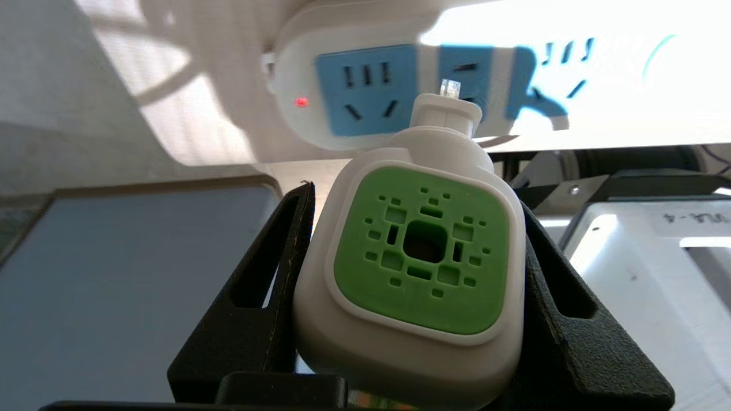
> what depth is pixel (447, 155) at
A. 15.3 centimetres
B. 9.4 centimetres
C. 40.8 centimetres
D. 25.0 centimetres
B
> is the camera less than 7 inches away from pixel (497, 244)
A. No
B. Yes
B
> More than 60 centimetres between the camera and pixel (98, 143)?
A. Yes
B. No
A
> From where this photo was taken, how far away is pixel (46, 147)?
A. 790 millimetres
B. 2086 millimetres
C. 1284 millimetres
C
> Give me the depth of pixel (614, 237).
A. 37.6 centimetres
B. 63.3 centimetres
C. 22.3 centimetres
A
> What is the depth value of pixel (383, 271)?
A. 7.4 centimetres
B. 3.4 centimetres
A
